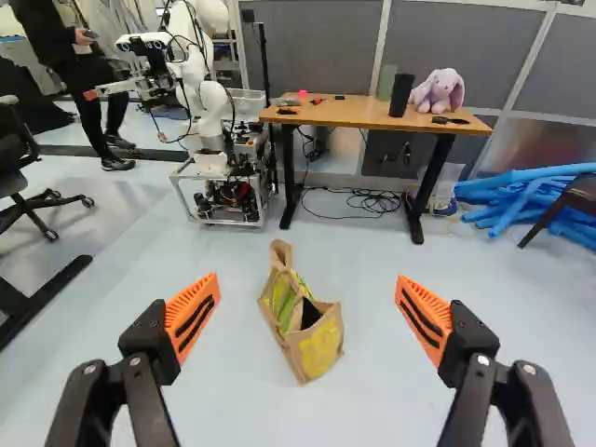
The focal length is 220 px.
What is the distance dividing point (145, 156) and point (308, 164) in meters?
1.882

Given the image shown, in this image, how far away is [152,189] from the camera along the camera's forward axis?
74.49 inches

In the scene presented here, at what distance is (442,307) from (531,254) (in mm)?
1766

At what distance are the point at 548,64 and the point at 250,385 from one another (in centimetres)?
222.9

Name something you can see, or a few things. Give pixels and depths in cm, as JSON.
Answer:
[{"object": "bench", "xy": [372, 114], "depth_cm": 109.2}, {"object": "purple toy bunny", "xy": [439, 92], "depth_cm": 104.6}, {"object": "brown paper bag", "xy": [316, 348], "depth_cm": 74.1}, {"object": "floor", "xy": [223, 400], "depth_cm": 80.8}, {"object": "black cup", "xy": [401, 96], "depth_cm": 99.6}]

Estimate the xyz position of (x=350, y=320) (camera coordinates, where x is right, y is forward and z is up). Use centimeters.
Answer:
(20.6, 103.5, -40.8)

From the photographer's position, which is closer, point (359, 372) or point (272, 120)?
point (359, 372)

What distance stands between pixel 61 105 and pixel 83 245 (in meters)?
5.328

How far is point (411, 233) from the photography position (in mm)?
1472

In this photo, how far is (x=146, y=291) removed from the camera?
1148 mm

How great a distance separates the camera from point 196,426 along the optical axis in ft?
2.467

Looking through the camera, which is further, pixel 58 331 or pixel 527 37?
pixel 527 37

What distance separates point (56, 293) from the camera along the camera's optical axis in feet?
3.672

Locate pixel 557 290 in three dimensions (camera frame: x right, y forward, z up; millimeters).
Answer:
(1338, 1143, -302)

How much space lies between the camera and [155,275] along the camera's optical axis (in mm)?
1224

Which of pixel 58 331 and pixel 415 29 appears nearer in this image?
pixel 58 331

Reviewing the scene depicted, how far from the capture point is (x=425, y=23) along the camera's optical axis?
1.159 m

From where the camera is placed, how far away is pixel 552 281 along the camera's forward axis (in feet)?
3.894
